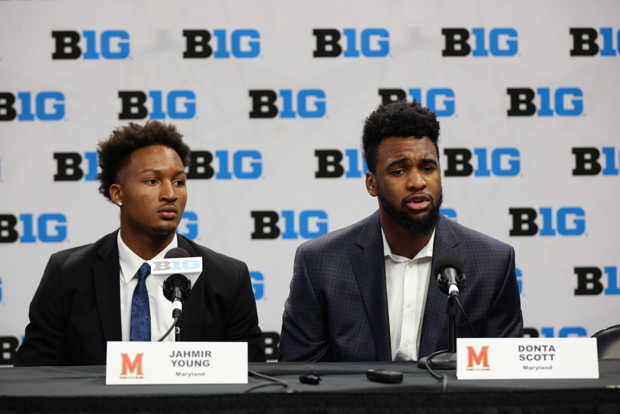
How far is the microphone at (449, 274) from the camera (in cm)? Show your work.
Edge pixels: (449, 251), (449, 296)
Actual size across the line of sight ≈ 8.8 cm
Size in the image = 296 − 251 = 45 px
Focal length ≈ 2530 px
Depth = focal length × actual size ÷ size in the image = 2530 × 8.8 ÷ 45 = 494.8 cm
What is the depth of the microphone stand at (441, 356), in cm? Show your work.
Edge pixels: (449, 296), (449, 369)
Actual size across the line of sight ≈ 14.7 cm
Size in the image = 369 − 296 = 73 px
Depth = focal length × actual size ÷ size in the image = 2530 × 14.7 ÷ 73 = 509.5 cm
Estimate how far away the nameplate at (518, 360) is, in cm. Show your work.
Edge pixels: (456, 359), (598, 358)
Actual size across the line of sight ≈ 27.4 cm
Size in the image = √((598 − 456)² + (359 − 358)²) = 142 px
Depth = focal length × actual size ÷ size in the image = 2530 × 27.4 ÷ 142 = 488.2 cm
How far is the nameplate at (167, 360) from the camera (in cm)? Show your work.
Edge pixels: (106, 363), (248, 363)
Actual size across the line of sight ≈ 27.4 cm
Size in the image = 248 − 106 = 142 px
Depth = focal length × actual size ÷ size in the image = 2530 × 27.4 ÷ 142 = 488.2 cm
